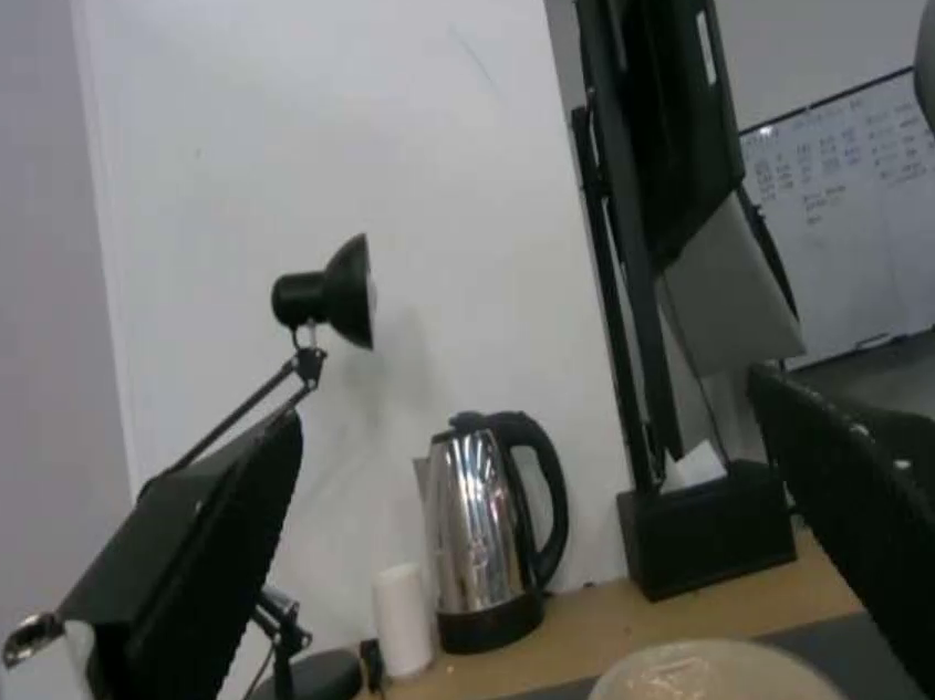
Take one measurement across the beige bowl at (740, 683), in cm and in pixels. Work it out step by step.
Real span ≈ 14.3 cm
Edge pixels: (590, 692), (826, 678)
Apparent span = √((826 − 590)² + (692 − 678)²) = 236 px
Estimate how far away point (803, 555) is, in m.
0.707
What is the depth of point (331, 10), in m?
0.915
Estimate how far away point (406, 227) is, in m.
0.884
